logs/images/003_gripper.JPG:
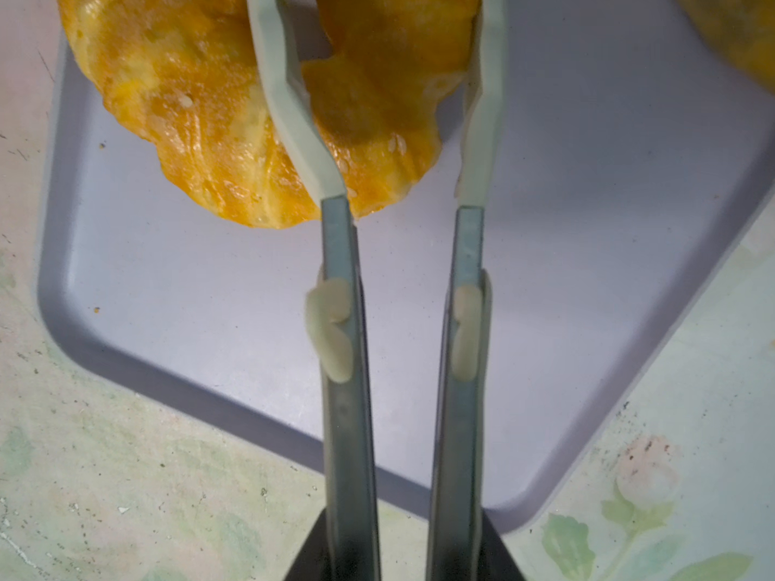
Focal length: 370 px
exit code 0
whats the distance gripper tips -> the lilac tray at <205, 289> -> 5.4 inches.
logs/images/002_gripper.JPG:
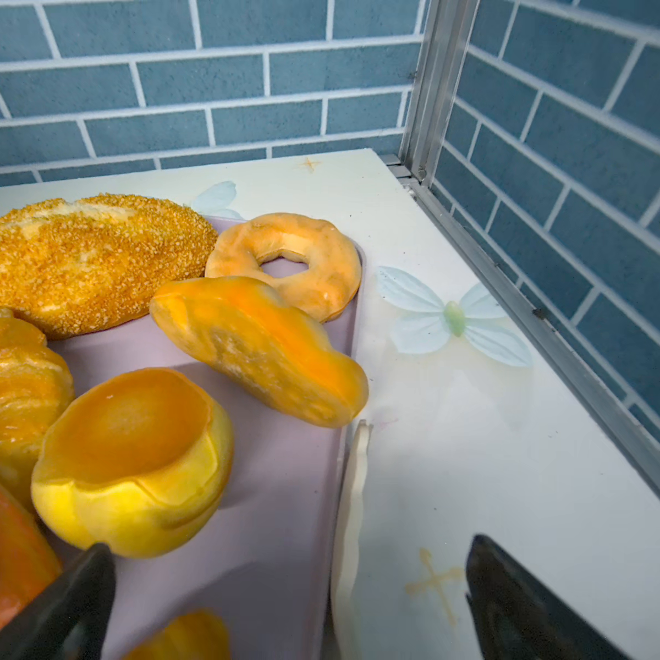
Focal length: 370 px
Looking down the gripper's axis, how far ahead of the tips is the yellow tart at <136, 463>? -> 1.2 inches.
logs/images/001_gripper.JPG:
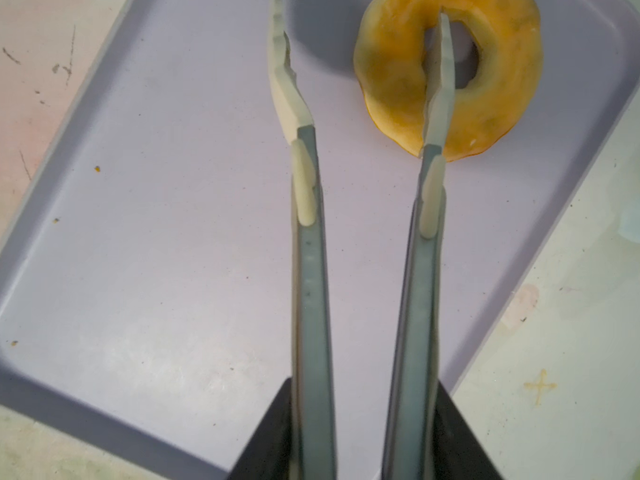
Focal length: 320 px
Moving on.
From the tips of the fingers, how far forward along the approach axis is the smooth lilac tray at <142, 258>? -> 3.8 inches.
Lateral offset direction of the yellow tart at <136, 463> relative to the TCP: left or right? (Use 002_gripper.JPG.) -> Left.
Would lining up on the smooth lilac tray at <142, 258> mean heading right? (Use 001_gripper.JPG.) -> No.
